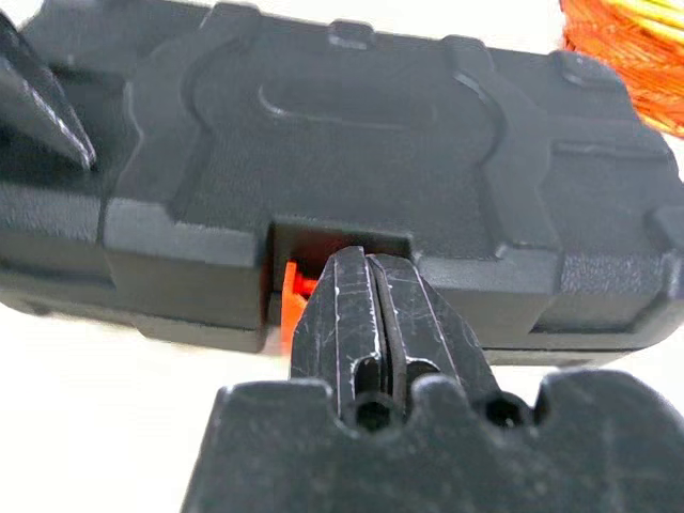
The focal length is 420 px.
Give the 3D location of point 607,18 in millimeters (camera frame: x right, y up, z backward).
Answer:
(162, 141, -252)

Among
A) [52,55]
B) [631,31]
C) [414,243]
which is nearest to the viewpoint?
[414,243]

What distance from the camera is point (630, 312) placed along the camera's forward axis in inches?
5.07

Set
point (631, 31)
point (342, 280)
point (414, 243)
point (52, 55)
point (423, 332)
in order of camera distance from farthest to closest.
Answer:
point (631, 31), point (52, 55), point (414, 243), point (342, 280), point (423, 332)

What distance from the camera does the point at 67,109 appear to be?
0.113 meters

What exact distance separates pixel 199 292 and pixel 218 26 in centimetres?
11.4

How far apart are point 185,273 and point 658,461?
0.339 ft

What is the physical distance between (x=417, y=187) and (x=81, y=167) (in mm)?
96

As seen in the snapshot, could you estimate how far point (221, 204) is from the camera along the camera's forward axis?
113 millimetres

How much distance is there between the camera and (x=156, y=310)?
0.427 feet

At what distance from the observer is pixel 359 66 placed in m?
0.167

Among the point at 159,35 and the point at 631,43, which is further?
the point at 631,43

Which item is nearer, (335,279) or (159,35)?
(335,279)

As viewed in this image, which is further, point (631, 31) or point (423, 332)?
point (631, 31)

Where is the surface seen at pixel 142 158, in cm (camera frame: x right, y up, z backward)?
(-5.6, 2.7, -11.9)

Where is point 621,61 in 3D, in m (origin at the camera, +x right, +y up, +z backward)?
(0.178, 0.121, -0.263)

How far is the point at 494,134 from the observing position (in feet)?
0.489

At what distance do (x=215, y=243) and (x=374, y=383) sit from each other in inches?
2.48

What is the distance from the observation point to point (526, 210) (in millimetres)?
126

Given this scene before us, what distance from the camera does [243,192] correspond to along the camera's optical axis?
0.117m

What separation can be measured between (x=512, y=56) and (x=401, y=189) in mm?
111

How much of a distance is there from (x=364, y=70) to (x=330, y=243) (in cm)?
8.7

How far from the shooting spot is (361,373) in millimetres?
62
